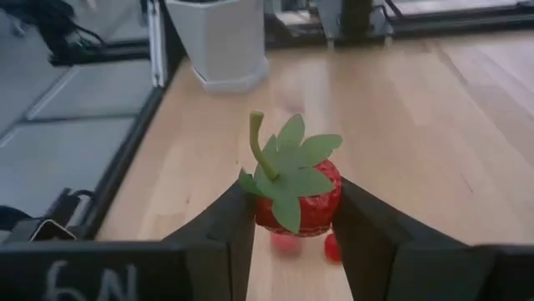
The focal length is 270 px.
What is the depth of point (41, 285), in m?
0.036
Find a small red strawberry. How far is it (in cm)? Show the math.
Pixel: (295, 182)
Endpoints: (256, 170), (340, 180)
Apparent span = √((340 − 256)² + (180 − 170)²) = 85 px
Real span ≈ 2.9 cm
Depth = focal length × real span ÷ apparent span = 270 × 2.9 ÷ 85 = 9.2 cm
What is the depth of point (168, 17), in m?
0.489
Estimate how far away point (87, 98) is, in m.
2.151
